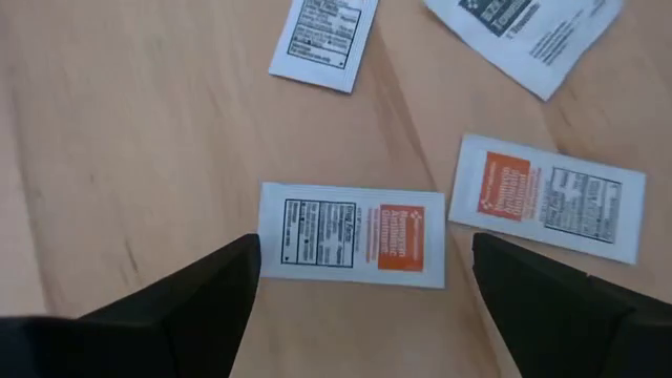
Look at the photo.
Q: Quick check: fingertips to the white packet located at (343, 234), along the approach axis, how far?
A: 0.7 centimetres
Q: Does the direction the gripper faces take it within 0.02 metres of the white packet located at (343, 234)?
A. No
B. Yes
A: B.
